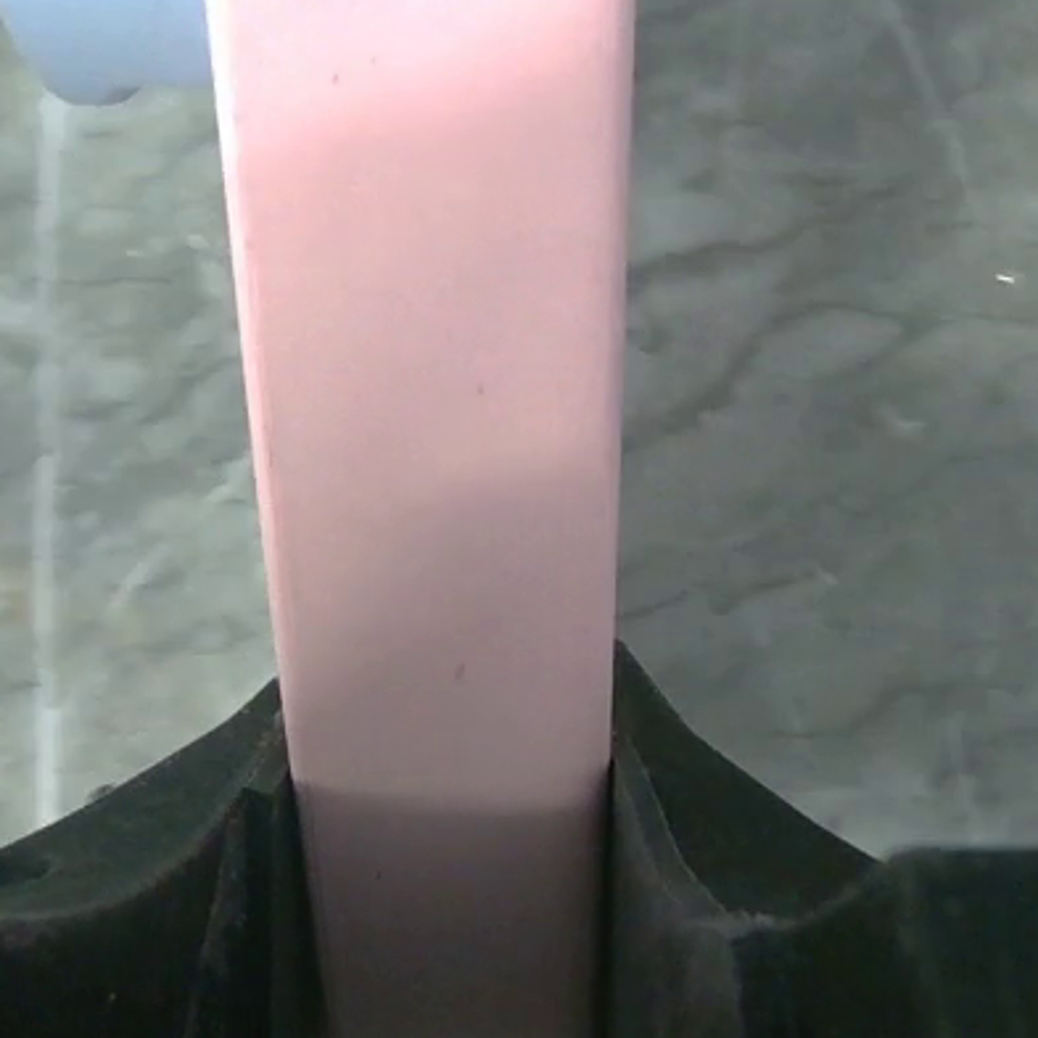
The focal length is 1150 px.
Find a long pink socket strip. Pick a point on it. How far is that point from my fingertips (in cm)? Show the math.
Where the fingertips would meet: pixel (473, 659), depth ≈ 14.9 cm
Long pink socket strip: pixel (434, 336), depth ≈ 8.1 cm
Ahead = object depth - fingertip depth = 8.1 - 14.9 = -6.8 cm
Right of the fingertips ≈ 0.0 cm
Down from the fingertips ≈ -3.1 cm
Straight-line distance = √(ahead² + right² + down²) = √((-6.8)² + 0.0² + (-3.1)²) = 7.5 cm
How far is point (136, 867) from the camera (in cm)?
7.4
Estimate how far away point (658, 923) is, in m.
0.076
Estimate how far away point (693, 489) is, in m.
0.149
